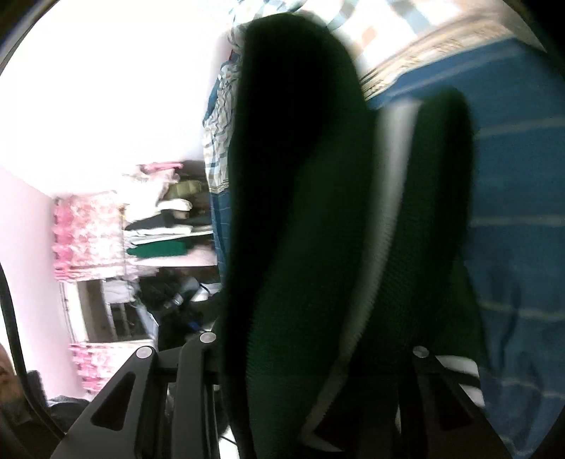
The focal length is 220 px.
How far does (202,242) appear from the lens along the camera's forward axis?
2.001 metres

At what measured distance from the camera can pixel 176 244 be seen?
6.281 feet

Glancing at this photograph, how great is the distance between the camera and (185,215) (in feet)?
6.435

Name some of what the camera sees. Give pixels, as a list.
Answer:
- green garment [300,230]

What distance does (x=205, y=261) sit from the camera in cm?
201.2

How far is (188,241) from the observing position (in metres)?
1.957
